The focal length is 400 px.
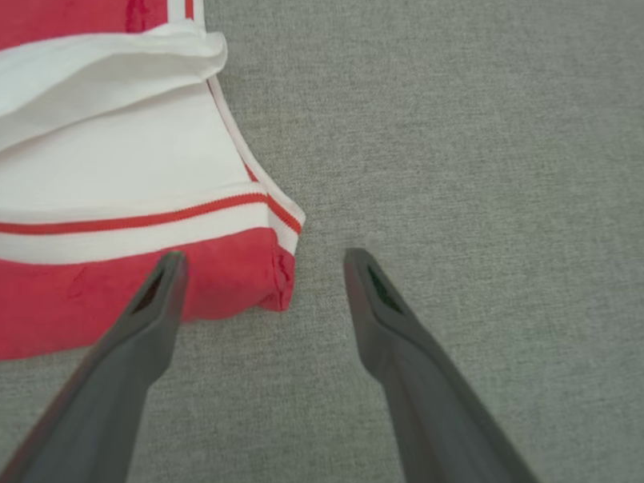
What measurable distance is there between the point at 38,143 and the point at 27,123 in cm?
1.1

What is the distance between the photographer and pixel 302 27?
6.81 inches

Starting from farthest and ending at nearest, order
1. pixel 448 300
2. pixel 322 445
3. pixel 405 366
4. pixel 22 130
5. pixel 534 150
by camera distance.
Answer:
pixel 534 150, pixel 448 300, pixel 322 445, pixel 22 130, pixel 405 366

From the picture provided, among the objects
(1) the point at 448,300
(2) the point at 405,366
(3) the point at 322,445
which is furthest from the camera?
(1) the point at 448,300

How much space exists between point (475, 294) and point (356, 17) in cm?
13.0

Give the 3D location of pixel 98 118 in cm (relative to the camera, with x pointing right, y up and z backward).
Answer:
(-7.8, 4.3, -12.5)

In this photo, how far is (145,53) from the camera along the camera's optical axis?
114 mm

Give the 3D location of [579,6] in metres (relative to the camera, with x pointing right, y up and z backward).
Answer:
(0.131, 0.121, -0.218)

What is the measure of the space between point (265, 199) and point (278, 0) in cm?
10.9

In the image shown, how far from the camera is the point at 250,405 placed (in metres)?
0.135

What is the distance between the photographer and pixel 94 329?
115 mm

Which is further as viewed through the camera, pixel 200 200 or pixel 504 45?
pixel 504 45

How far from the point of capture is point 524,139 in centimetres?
18.5

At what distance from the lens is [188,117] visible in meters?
0.135

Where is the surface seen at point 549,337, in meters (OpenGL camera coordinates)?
(0.086, -0.037, -0.168)

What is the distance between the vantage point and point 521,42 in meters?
0.200

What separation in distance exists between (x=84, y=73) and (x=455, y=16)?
0.555 ft

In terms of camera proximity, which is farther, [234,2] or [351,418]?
[234,2]

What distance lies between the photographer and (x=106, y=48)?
10.9 centimetres

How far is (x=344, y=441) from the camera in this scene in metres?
0.142

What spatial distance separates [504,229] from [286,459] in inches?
4.77

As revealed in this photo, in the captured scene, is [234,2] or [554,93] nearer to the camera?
[234,2]

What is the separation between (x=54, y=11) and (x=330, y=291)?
6.39 inches
